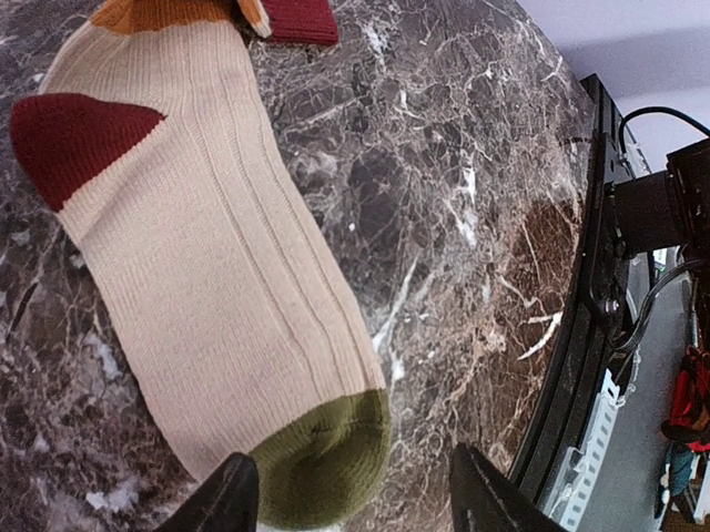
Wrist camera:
(1) How does the arm need to move the fingertips, in the gripper frame, to reach the tan sock seen at (146,144)?
Solution: 6.7 cm to the left, 7.7 cm up, 5.3 cm forward
